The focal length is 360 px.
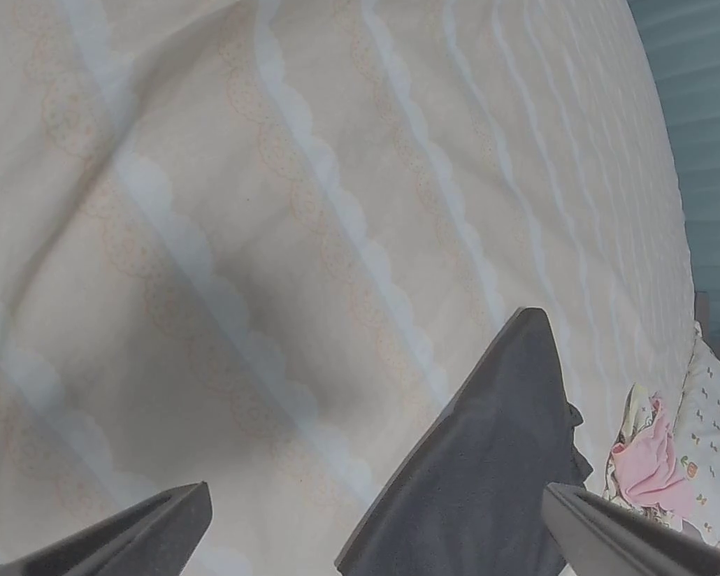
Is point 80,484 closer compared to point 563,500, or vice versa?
point 563,500

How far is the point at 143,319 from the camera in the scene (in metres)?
0.123

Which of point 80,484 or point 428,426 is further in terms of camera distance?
point 428,426

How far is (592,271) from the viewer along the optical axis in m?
0.365

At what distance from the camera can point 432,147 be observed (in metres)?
0.213

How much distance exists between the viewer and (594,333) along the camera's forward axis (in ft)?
1.217

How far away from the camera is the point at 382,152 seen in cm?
19.1

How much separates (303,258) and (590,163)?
1.272ft

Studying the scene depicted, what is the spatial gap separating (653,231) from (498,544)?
2.232 feet

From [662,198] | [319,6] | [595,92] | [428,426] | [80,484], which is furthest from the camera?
[662,198]

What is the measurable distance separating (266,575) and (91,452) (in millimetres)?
103

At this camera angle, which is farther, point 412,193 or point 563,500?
point 412,193

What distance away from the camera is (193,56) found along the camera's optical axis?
13.0cm

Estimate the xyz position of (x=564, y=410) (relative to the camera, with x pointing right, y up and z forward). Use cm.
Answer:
(18.4, -10.8, 28.6)

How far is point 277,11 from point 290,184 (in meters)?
0.088

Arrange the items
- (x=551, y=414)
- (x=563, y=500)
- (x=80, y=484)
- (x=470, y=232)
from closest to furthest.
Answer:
1. (x=563, y=500)
2. (x=80, y=484)
3. (x=470, y=232)
4. (x=551, y=414)

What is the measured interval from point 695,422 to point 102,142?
145.9 centimetres

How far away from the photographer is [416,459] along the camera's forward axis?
195 millimetres

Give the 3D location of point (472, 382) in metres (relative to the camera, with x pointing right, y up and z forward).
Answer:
(0.074, -0.062, 0.227)

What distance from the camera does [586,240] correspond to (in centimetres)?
35.5

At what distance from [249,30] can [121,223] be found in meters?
0.104

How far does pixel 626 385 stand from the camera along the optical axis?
1.552ft

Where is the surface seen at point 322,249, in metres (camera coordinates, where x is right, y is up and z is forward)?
(-0.018, 0.018, 0.171)
